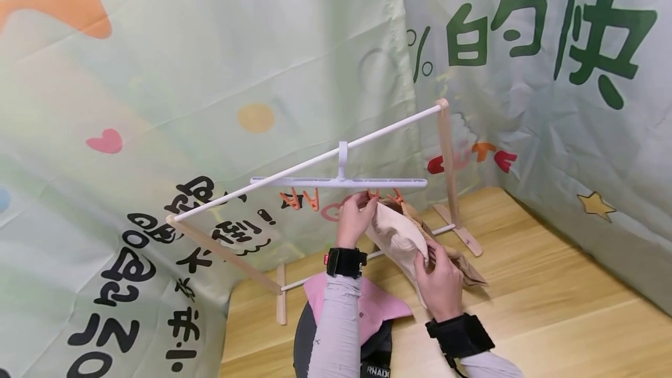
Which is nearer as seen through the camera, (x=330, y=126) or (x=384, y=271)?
(x=330, y=126)

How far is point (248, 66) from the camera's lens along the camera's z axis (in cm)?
40.5

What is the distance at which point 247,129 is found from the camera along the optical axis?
48.1cm

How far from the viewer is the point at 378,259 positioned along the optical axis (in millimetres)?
756

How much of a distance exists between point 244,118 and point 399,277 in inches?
23.46

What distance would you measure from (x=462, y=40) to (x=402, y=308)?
25.33 inches

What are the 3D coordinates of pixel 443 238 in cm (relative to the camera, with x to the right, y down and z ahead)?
(32.5, 16.1, 71.4)

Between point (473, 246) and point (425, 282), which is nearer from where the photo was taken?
point (425, 282)

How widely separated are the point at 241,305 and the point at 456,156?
2.784 feet

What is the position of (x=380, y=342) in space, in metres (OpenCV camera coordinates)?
(0.117, 0.407, 0.588)

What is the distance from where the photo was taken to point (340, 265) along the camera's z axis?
433mm

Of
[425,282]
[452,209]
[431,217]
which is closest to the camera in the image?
[425,282]

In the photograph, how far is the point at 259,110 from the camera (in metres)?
0.457

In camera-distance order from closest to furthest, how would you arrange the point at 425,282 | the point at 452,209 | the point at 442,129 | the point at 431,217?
1. the point at 425,282
2. the point at 442,129
3. the point at 452,209
4. the point at 431,217

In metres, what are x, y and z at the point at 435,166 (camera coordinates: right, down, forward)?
(0.298, -0.072, 0.705)

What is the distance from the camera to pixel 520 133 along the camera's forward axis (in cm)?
57.7

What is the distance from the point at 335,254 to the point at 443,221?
19.49 inches

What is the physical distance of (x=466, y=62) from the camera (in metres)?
0.486

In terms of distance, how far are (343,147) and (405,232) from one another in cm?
21.5

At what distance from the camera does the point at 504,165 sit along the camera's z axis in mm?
663

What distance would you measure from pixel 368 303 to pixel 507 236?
1.383 feet

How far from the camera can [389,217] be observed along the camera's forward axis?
502 mm

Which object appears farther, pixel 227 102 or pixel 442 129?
pixel 442 129
